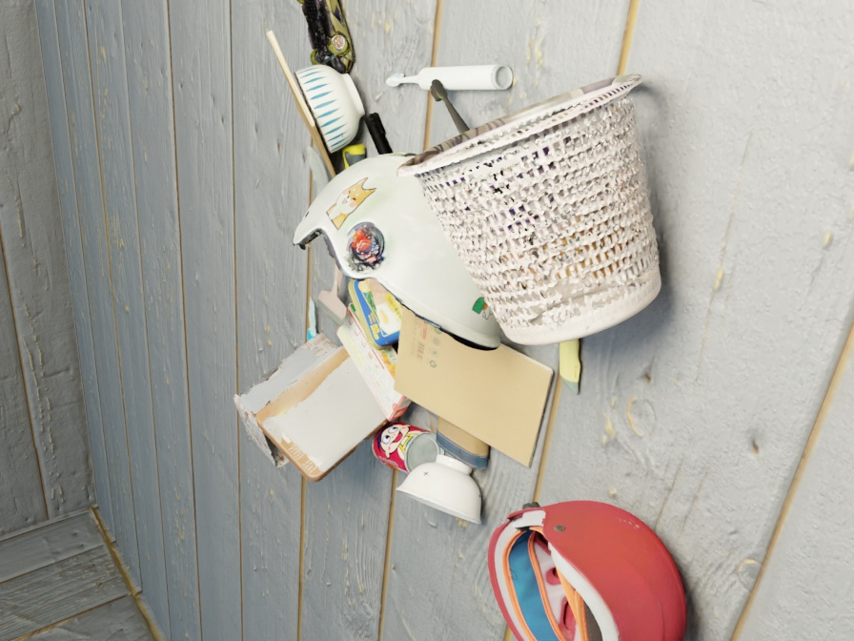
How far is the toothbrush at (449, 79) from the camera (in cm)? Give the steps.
Edges: (388, 77), (514, 77)
Real size across the line of sight ≈ 14.5 cm
Size in the image = 514 - 388 = 126 px
Focal length ≈ 870 px
Distance = focal length × real size / size in the image = 870 × 14.5 / 126 = 100.1 cm
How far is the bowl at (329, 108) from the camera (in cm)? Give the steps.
Edges: (315, 64), (349, 144)
Real size across the line of sight ≈ 11.4 cm
Size in the image = √((349 - 315)² + (144 - 64)²) = 87 px
Distance = focal length × real size / size in the image = 870 × 11.4 / 87 = 114.0 cm
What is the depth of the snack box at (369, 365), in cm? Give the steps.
Edges: (347, 309), (407, 408)
Real size across the line of sight ≈ 16.0 cm
Size in the image = √((407 - 347)² + (408 - 309)²) = 116 px
Distance = focal length × real size / size in the image = 870 × 16.0 / 116 = 120.0 cm
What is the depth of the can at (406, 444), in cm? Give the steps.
Edges: (372, 450), (440, 451)
Real size across the line of sight ≈ 9.6 cm
Size in the image = √((440 - 372)² + (451 - 450)²) = 68 px
Distance = focal length × real size / size in the image = 870 × 9.6 / 68 = 122.8 cm
